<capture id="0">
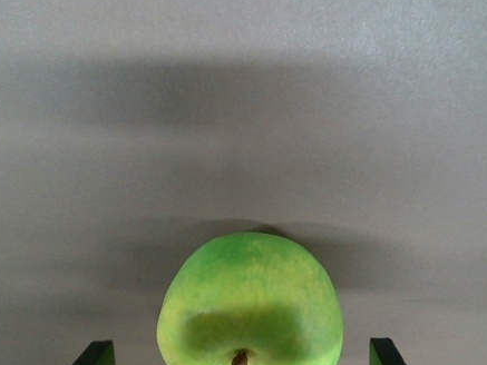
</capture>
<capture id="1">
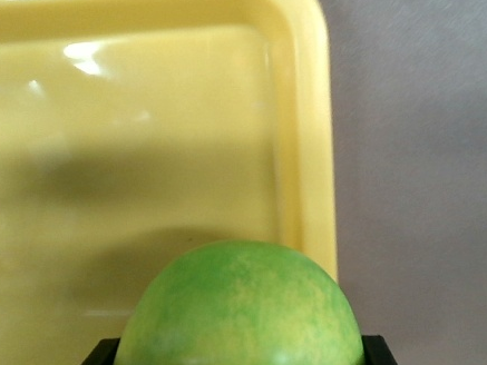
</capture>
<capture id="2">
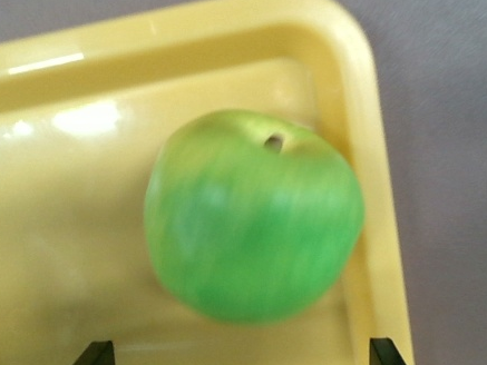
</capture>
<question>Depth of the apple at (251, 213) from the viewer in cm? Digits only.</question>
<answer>13.6</answer>
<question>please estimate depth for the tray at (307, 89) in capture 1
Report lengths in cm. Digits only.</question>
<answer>16.7</answer>
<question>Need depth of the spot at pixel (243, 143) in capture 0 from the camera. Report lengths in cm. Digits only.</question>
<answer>20.9</answer>
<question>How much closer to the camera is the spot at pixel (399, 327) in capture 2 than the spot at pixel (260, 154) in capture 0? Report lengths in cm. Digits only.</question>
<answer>2.8</answer>
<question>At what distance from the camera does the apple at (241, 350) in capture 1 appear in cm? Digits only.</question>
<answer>11.1</answer>
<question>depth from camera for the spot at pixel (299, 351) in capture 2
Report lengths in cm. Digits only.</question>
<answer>21.6</answer>
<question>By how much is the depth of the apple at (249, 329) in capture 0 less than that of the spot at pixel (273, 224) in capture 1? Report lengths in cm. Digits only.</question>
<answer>4.3</answer>
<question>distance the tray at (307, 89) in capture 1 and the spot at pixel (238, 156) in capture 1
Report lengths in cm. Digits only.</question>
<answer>5.1</answer>
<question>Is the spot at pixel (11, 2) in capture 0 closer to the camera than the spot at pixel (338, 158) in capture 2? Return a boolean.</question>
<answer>false</answer>
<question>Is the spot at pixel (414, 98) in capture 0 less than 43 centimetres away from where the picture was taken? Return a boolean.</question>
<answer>true</answer>
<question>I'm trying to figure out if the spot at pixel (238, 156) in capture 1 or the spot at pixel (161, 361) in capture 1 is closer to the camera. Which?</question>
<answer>spot at pixel (161, 361) in capture 1</answer>
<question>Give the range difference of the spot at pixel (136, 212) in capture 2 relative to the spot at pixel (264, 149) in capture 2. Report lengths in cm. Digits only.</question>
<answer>6.7</answer>
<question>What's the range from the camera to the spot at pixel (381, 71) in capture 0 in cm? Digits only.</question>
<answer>19.1</answer>
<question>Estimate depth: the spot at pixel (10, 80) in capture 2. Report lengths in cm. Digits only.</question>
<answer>18.4</answer>
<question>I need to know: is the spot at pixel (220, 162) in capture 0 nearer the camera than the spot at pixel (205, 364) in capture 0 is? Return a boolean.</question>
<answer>false</answer>
